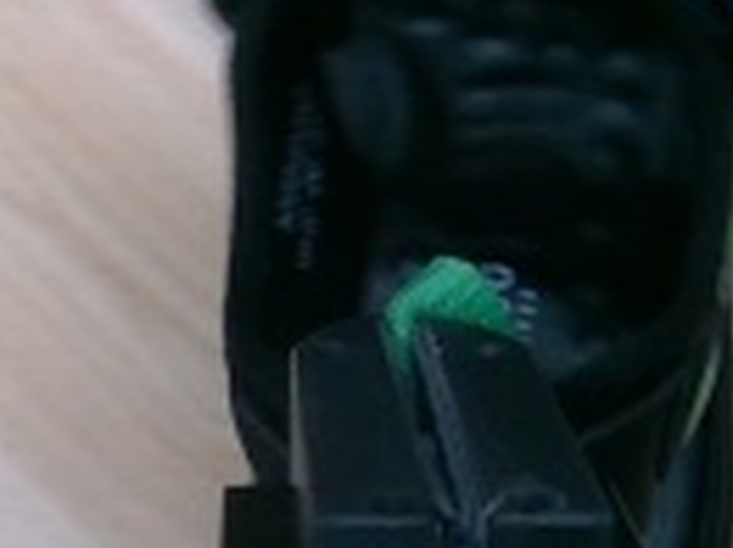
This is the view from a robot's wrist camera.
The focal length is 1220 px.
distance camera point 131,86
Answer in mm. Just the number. 230
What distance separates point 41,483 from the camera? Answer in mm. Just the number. 215
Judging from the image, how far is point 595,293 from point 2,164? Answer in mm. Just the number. 122
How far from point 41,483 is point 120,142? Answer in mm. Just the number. 65
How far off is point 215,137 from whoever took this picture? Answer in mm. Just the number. 227
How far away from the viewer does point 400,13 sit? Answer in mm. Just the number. 166
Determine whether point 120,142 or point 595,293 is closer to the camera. point 595,293
